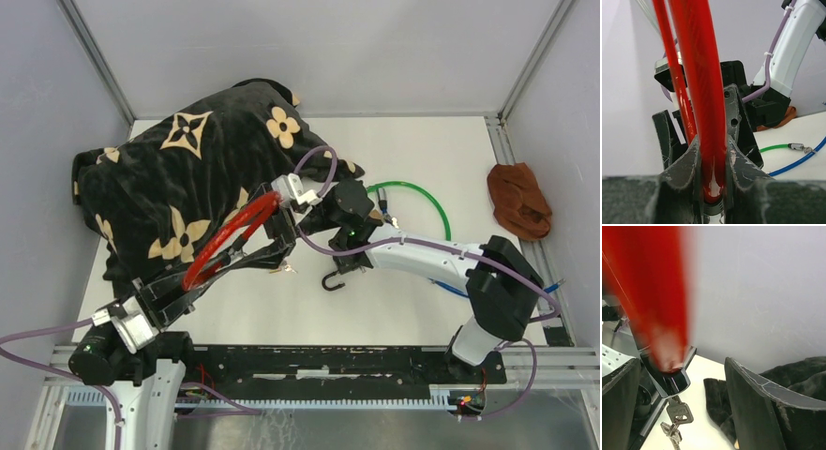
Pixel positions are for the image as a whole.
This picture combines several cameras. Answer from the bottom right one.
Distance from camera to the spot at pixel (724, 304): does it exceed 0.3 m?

Yes

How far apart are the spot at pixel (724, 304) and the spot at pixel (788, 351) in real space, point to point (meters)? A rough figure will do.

0.24 m

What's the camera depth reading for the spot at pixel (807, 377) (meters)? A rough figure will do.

0.44 m

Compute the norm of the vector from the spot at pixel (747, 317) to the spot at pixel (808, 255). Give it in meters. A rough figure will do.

0.22 m

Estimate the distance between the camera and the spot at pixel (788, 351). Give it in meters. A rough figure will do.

0.65 m

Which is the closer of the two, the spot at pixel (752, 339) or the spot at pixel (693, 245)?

The spot at pixel (693, 245)

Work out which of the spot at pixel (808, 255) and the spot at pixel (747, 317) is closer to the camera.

The spot at pixel (808, 255)

